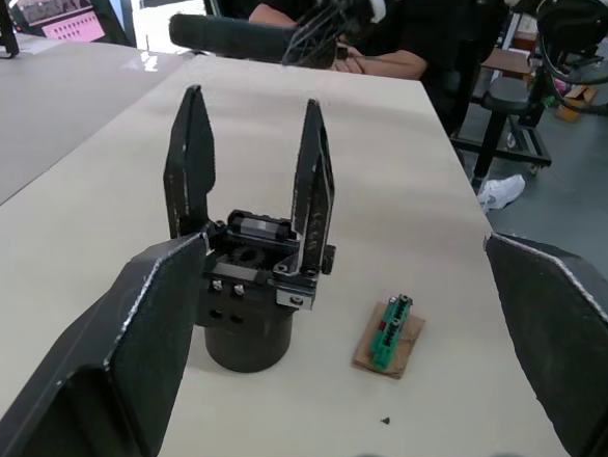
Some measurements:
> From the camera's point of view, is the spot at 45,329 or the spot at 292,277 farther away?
spot at 45,329
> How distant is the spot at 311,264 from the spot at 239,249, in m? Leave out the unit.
0.040
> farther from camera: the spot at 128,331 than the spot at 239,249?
No.
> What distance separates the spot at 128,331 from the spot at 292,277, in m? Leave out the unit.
0.123
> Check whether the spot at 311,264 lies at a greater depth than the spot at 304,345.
No.
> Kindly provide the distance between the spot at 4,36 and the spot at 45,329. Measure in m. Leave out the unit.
0.585
